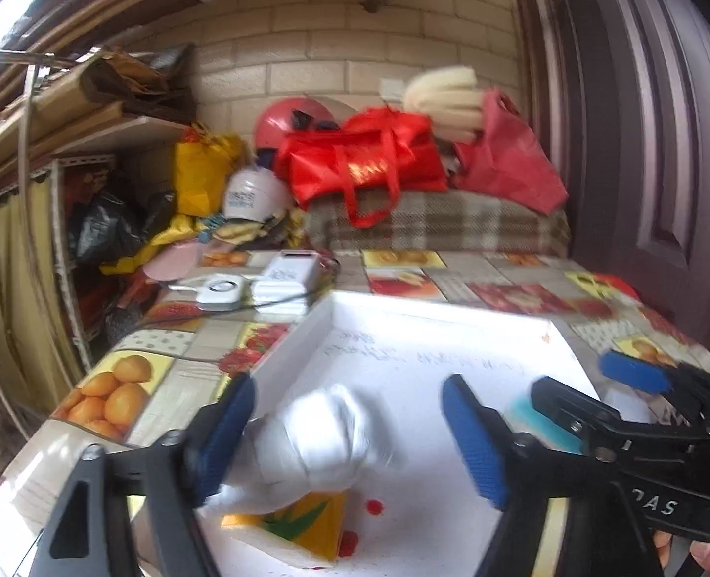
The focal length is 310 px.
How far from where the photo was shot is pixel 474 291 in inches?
17.57

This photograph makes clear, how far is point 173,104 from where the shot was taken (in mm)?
722

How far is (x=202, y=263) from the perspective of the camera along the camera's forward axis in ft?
1.757

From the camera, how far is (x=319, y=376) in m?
0.253

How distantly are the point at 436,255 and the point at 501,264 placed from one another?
0.139m

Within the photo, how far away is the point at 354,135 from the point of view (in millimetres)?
672

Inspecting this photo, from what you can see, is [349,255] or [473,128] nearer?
[349,255]

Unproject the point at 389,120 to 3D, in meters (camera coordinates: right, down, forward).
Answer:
(0.090, -0.427, 0.685)

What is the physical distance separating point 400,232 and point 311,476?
0.683 metres

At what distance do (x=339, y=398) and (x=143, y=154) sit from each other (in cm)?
118.1

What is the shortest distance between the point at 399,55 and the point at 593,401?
1.158 metres

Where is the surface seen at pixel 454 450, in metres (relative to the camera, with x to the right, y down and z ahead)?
(0.068, 0.108, 0.177)

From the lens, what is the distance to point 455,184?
81.8cm

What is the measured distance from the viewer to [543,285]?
0.482 metres

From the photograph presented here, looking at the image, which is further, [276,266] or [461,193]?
[461,193]

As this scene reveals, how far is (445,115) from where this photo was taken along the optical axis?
0.708 metres

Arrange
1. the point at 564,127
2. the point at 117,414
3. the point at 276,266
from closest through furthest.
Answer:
the point at 117,414 < the point at 276,266 < the point at 564,127

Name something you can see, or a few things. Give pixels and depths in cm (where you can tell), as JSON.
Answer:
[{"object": "white tray", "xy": [450, 371]}, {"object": "white rolled cloth", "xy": [312, 450], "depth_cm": 9.3}, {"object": "orange-and-yellow sponge pack", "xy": [297, 524], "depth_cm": 10.8}, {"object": "cable", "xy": [295, 297]}]
